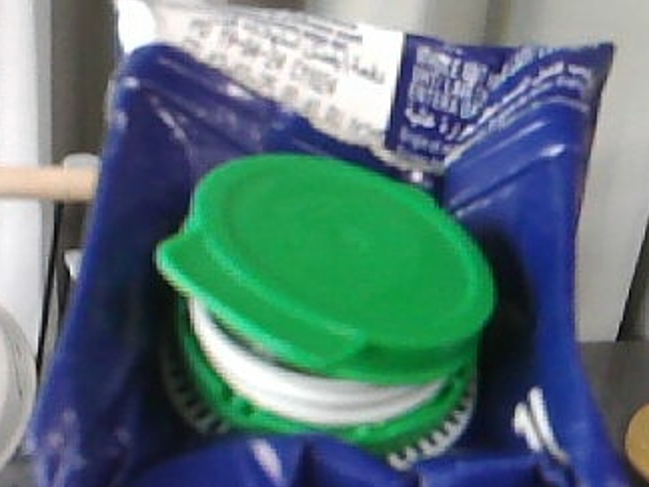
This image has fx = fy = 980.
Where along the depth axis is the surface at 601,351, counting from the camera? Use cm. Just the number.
66.7
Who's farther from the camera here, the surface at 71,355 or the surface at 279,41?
surface at 279,41
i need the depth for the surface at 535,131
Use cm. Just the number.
11.6
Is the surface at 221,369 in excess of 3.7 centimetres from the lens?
yes
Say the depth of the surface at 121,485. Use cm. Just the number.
8.2
